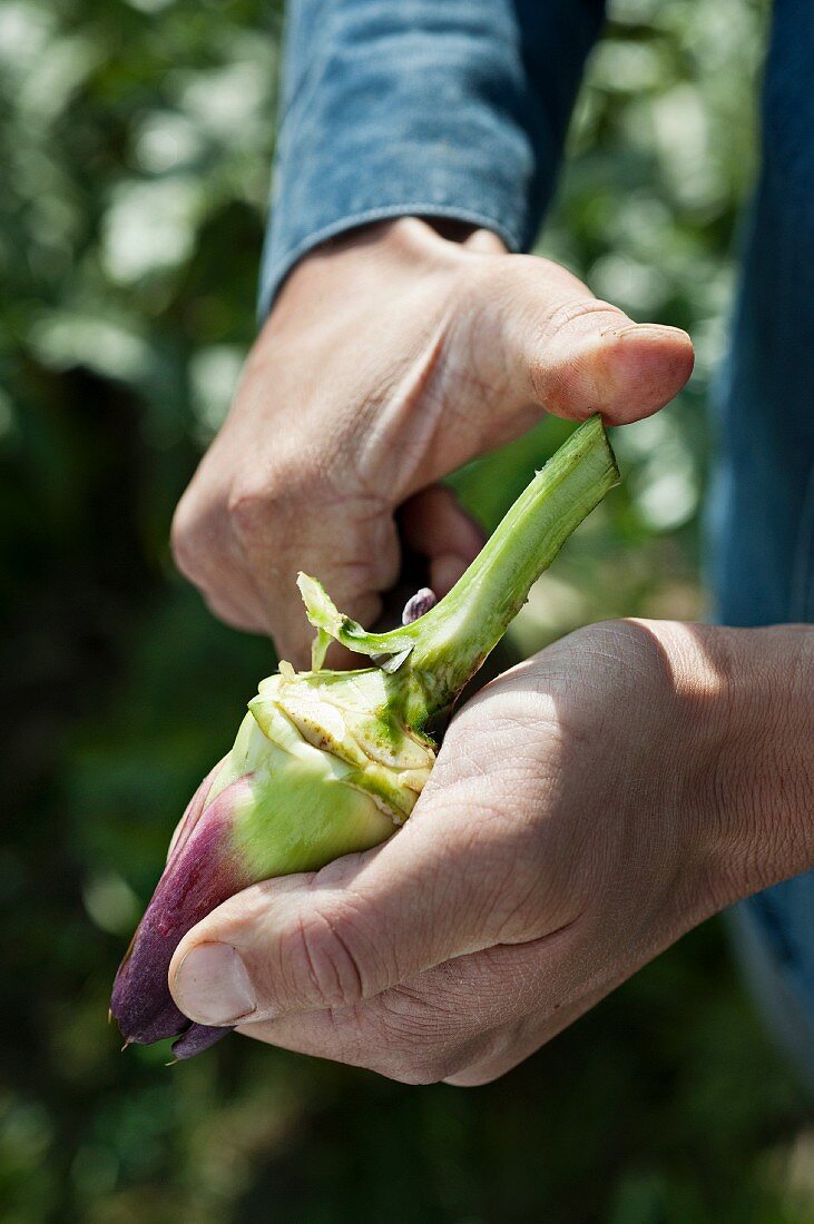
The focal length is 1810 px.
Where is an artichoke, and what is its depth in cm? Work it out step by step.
Location: (346, 739)
Edge pixels: (111, 1008), (601, 426)
Size in the image = sqrt((601 - 111)^2 + (1008 - 426)^2) = 761 px
Real size: about 17.0 cm
Depth = focal length * real size / size in the image = 1810 * 17.0 / 761 = 40.4 cm
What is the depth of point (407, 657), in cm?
41.1
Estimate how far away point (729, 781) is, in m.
0.398
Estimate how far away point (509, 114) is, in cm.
51.2
